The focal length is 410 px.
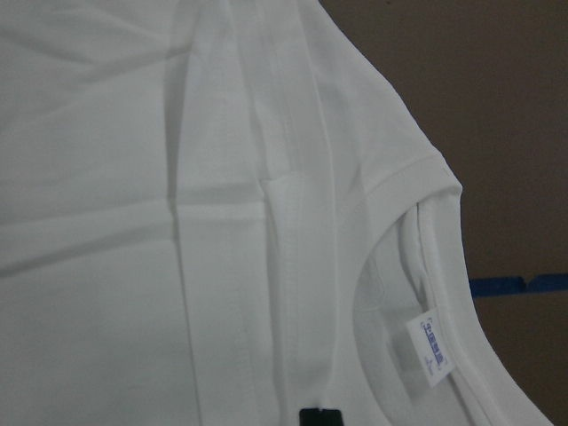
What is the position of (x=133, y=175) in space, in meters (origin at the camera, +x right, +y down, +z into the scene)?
(-0.069, -0.017, 0.186)

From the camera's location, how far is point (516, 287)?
233mm

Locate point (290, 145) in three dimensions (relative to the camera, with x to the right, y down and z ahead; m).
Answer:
(0.003, -0.035, 0.216)

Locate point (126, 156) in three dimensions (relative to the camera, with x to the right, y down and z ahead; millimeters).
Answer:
(-73, -25, 188)

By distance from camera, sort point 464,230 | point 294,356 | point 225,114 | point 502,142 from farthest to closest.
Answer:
point 502,142
point 464,230
point 225,114
point 294,356

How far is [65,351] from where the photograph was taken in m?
0.159

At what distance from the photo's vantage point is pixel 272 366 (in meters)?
0.179

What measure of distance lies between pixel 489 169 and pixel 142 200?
0.204m

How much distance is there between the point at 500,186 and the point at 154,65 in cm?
21.2

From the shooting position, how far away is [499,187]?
252mm

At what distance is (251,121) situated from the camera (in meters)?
0.214

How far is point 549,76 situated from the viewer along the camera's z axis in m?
0.297

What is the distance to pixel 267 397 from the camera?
0.174 m

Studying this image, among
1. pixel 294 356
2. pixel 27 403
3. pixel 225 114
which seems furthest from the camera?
pixel 225 114

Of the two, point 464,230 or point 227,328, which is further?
point 464,230

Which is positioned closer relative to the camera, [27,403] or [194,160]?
[27,403]

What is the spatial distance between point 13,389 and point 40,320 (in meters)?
0.025

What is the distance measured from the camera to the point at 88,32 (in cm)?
20.2

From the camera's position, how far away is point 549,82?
29.6cm

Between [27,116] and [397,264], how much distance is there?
18.7cm

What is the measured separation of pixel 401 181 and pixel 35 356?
7.48 inches

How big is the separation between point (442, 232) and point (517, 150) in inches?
3.61
